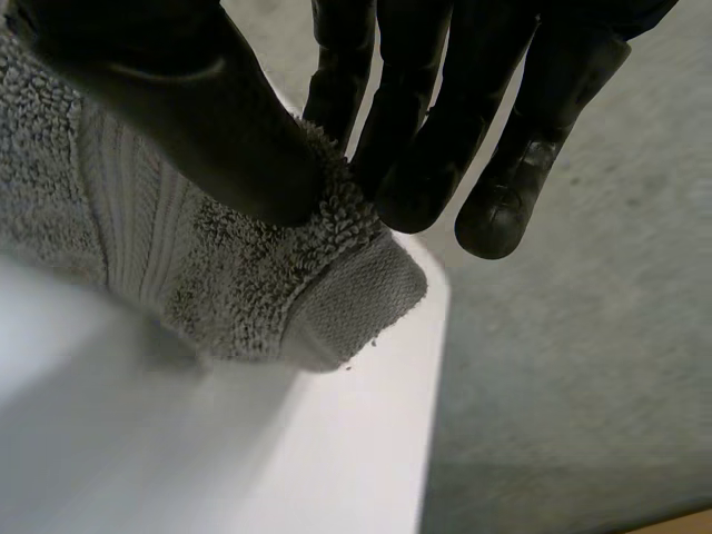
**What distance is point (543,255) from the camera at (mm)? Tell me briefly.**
Point (543,255) sits 599 mm from the camera.

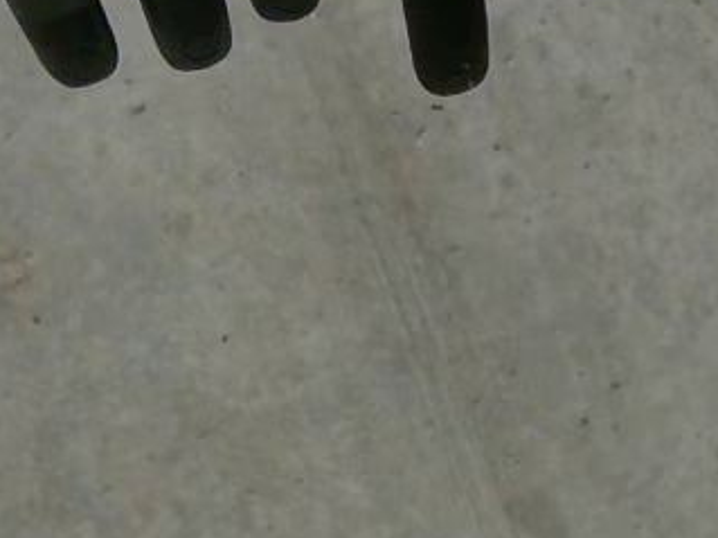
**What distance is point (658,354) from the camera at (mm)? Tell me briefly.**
Point (658,354) sits 708 mm from the camera.

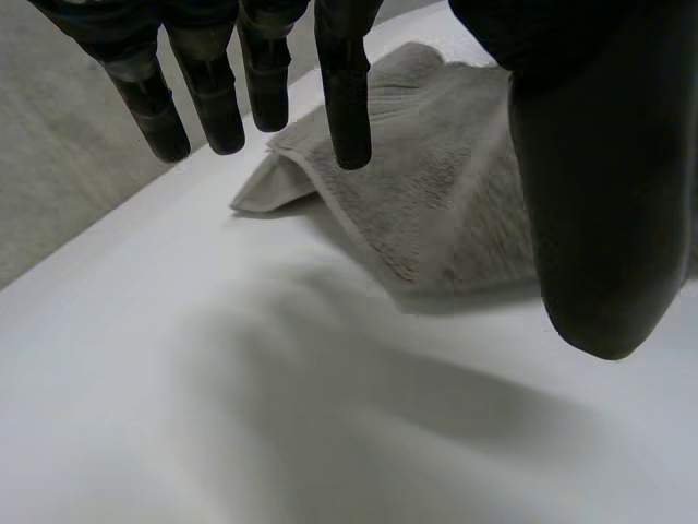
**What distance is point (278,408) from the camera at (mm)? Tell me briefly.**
Point (278,408) sits 179 mm from the camera.

